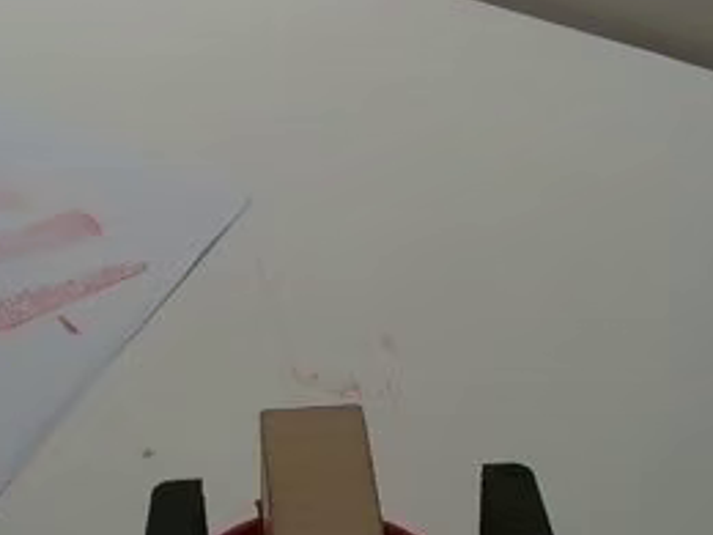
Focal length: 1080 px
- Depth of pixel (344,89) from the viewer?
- About 342 mm from the camera.
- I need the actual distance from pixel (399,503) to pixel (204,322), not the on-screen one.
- Just about 68 mm.
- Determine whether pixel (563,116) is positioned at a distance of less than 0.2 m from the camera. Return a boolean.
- False
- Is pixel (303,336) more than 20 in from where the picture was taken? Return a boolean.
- False
